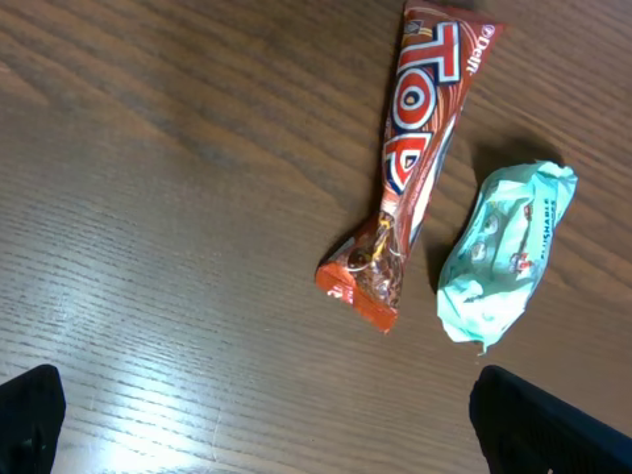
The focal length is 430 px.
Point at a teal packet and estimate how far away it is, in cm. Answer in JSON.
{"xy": [493, 271], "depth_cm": 24.3}
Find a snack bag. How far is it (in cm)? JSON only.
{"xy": [449, 38], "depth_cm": 21.4}
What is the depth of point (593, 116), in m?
0.27
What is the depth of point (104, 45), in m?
0.21
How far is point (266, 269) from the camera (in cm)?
25.3
